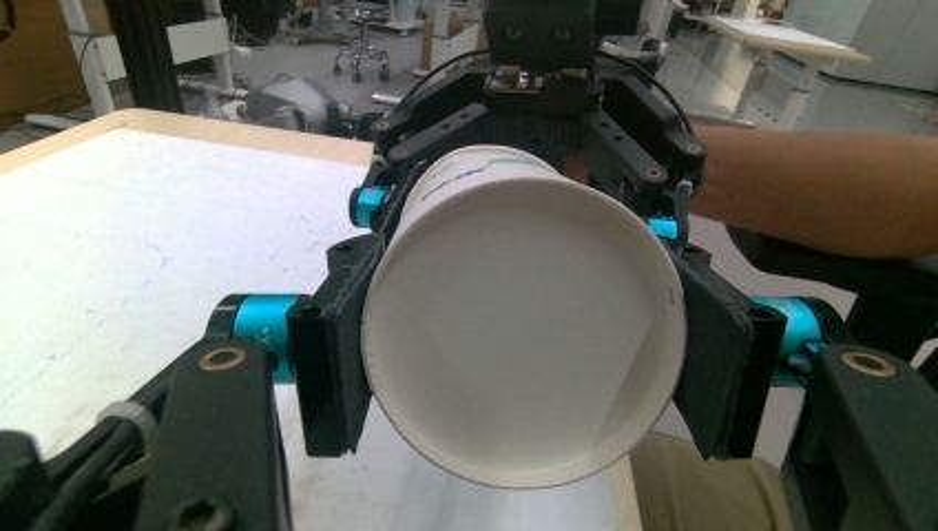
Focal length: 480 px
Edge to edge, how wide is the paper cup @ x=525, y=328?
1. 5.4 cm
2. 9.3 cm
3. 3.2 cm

1

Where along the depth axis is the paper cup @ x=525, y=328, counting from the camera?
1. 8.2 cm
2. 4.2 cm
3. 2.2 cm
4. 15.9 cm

1

